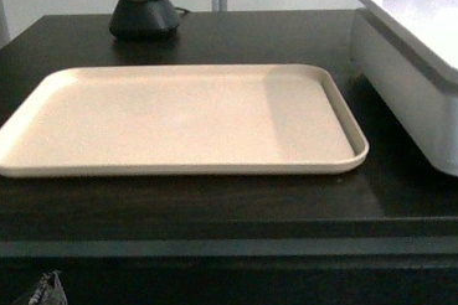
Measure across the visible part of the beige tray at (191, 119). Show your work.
Real size ≈ 30.5 cm
Opposite edges: (6, 122), (352, 117)
Size in pixels = √((352 − 6)² + (122 − 117)²) = 346 px
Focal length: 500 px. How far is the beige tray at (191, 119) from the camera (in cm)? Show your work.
Depth = focal length × real size ÷ size in pixels = 500 × 30.5 ÷ 346 = 44.1 cm
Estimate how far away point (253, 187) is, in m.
0.365
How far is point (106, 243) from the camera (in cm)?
34.7
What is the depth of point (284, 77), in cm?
54.6
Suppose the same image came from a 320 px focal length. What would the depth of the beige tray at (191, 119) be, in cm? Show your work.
Depth = focal length × real size ÷ size in pixels = 320 × 30.5 ÷ 346 = 28.2 cm
